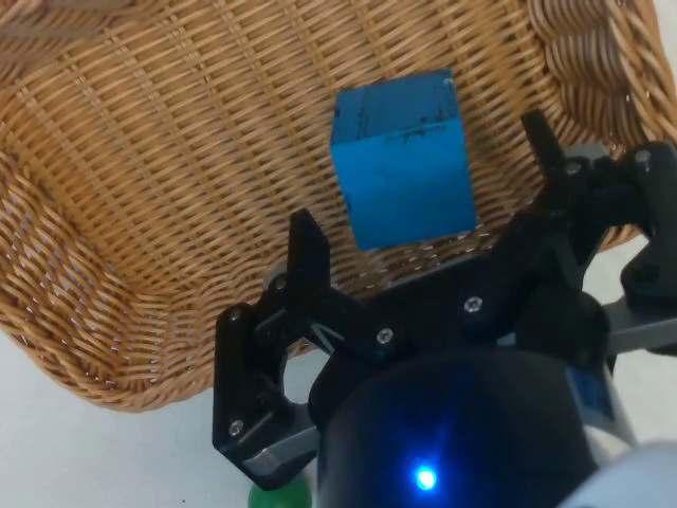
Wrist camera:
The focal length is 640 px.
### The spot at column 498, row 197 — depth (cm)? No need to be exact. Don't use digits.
twenty-nine centimetres

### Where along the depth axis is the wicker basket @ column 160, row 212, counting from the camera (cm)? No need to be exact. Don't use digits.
thirty-two centimetres

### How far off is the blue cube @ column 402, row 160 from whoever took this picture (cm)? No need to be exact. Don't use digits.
twenty-four centimetres

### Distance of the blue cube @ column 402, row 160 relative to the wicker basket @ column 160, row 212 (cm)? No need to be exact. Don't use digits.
fourteen centimetres

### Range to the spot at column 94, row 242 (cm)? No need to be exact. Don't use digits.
thirty-three centimetres

